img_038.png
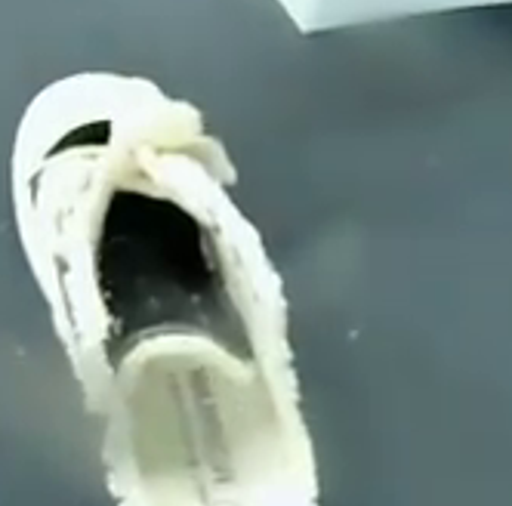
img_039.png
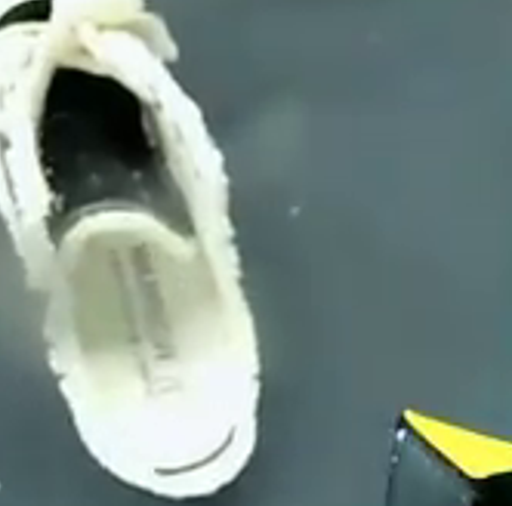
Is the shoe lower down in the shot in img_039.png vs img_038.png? No.
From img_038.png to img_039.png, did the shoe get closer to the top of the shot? Yes.
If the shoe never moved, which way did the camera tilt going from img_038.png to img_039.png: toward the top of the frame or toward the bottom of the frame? Toward the bottom of the frame.
